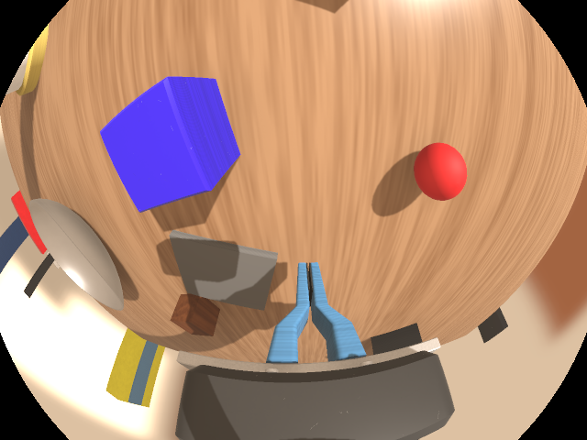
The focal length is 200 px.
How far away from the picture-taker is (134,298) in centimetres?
23.1

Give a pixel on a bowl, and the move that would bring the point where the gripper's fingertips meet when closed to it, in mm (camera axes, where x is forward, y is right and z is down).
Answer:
(84, 246), offset (-12, -198, -9)

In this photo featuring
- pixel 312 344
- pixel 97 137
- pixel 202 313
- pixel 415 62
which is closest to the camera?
pixel 415 62

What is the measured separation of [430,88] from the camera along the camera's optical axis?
0.226 feet

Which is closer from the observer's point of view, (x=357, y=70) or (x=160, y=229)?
(x=357, y=70)

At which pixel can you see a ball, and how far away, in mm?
(440, 171), 71 mm

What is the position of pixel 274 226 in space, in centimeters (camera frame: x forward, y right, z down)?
(12.7, -1.2, 0.4)

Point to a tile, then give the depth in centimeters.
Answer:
[224,269], 14.7 centimeters

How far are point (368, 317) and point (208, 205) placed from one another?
0.719 feet

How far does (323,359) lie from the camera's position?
0.352 metres

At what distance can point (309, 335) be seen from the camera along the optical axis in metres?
0.246

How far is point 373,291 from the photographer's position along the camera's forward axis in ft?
0.571

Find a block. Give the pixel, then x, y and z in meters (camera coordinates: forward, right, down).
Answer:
(171, 141), at (0.052, -0.040, -0.026)

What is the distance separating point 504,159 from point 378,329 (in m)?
0.267

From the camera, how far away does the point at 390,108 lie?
80mm

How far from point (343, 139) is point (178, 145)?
7.6cm

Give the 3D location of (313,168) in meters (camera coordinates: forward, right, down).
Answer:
(0.102, 0.011, -0.028)

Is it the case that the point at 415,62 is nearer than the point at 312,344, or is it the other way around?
the point at 415,62

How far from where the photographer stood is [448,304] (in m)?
0.211

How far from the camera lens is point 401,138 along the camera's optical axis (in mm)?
89

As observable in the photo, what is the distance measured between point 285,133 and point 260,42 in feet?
0.161
